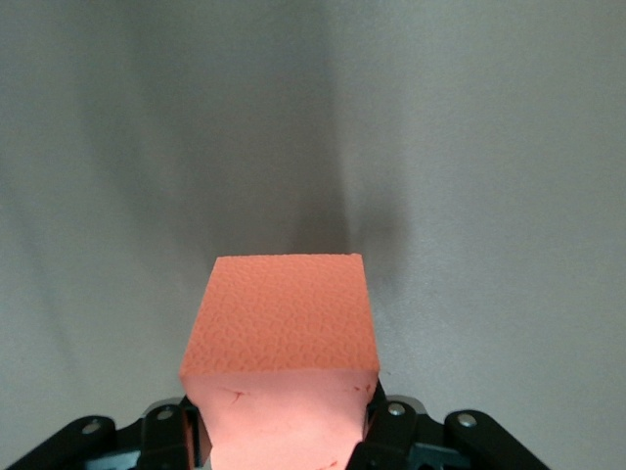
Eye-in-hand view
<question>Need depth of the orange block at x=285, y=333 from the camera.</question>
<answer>0.124 m</answer>
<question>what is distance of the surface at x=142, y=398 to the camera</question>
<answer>0.209 m</answer>
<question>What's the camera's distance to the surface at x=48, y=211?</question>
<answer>0.186 m</answer>
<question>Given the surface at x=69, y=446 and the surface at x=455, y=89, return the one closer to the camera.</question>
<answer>The surface at x=69, y=446</answer>
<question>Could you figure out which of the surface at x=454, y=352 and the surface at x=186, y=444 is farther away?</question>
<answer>The surface at x=454, y=352</answer>
